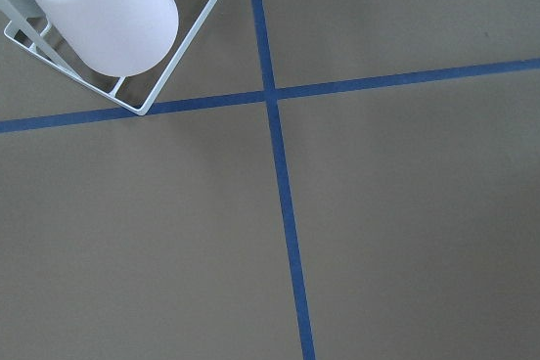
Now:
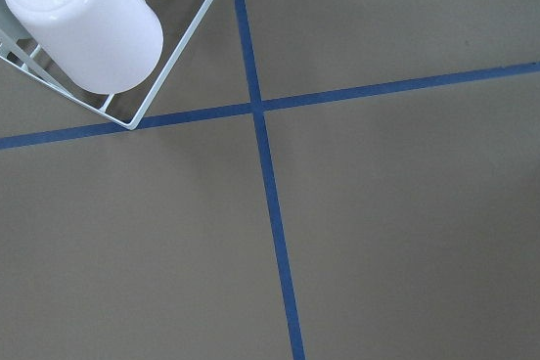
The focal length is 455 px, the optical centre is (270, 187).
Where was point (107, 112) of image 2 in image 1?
[117, 96]
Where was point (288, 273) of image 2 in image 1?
[298, 266]
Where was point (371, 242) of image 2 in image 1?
[384, 236]
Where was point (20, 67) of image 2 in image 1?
[28, 47]
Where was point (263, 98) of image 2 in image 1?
[277, 86]
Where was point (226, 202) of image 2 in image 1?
[237, 191]
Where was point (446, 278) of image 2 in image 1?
[460, 274]
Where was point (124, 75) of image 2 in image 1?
[138, 57]
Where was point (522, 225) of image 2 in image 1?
[538, 222]
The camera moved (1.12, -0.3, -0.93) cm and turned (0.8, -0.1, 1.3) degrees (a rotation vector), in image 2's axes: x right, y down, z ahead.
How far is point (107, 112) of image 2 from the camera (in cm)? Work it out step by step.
In image 1: (117, 96)
Lens distortion: small
Corrected for the turn = (117, 96) rotated by (-0.8, 0.1, -1.3) degrees = (116, 106)
Parallax in x = 116 - 107 = 9 px, too small to triangulate
Depth by eye: about 39.9 cm
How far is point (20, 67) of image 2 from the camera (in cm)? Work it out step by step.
In image 1: (28, 47)
Lens distortion: small
Corrected for the turn = (28, 47) rotated by (-0.8, 0.1, -1.3) degrees = (27, 60)
Parallax in x = 27 - 20 = 7 px, too small to triangulate
Depth by eye: about 39.7 cm
